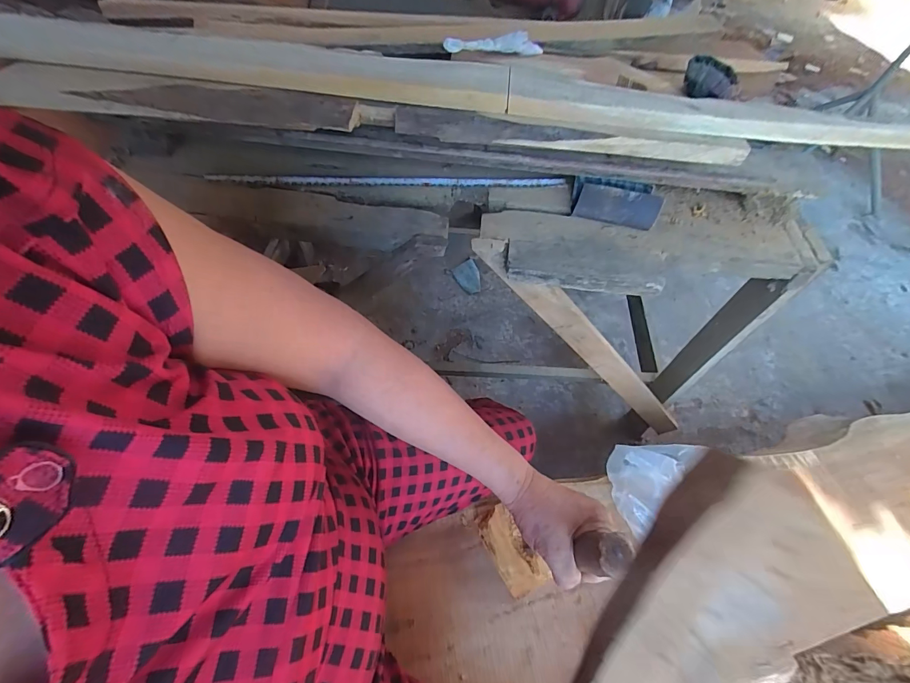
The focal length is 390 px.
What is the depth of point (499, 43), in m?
0.441
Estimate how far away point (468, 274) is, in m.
1.264
